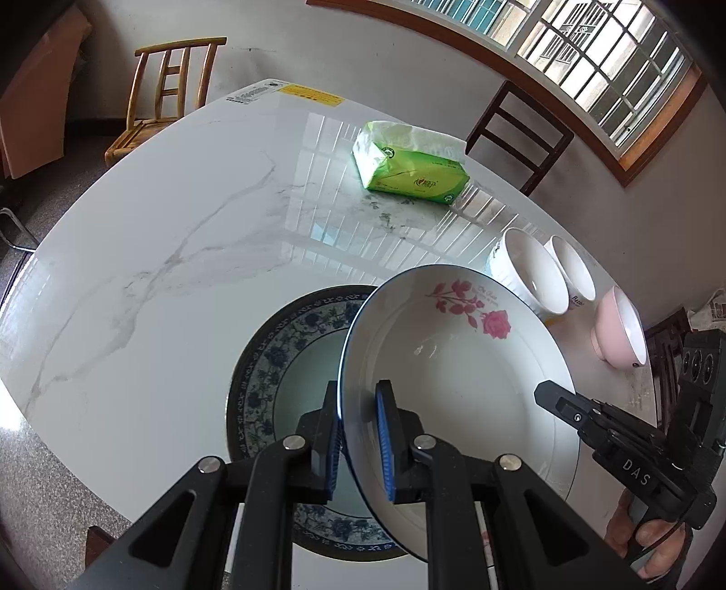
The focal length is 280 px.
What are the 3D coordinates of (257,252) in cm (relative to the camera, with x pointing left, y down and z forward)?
(9.0, -5.4, 23.2)

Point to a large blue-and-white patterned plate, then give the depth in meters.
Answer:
(282, 363), 0.180 meters

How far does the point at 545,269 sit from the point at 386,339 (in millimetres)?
287

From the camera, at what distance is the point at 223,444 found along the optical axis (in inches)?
6.21

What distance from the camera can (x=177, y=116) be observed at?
0.756 metres

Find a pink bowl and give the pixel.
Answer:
[620,327]

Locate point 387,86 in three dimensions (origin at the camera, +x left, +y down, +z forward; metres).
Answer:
(-0.111, -0.862, 0.791)

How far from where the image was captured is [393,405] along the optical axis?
0.322 feet

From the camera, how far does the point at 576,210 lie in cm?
97.1

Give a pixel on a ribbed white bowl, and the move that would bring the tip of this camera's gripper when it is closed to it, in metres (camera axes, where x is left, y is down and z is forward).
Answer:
(529, 272), offset (-0.227, -0.089, 0.184)

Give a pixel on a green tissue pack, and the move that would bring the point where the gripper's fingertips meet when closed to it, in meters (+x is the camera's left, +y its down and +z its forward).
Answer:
(409, 168), offset (-0.061, -0.206, 0.162)

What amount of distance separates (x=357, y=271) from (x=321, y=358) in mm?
96

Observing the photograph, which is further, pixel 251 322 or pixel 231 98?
pixel 231 98

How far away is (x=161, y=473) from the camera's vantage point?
0.131m

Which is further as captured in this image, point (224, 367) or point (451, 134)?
point (451, 134)

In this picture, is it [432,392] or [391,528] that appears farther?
[432,392]

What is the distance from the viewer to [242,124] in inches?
12.62

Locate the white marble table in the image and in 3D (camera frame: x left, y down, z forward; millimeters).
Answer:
[159, 282], at (167, -27, 189)

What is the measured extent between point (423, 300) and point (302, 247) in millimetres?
139

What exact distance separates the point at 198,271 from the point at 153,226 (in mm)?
82

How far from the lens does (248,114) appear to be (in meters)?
0.339

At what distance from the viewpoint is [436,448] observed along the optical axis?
0.242 feet
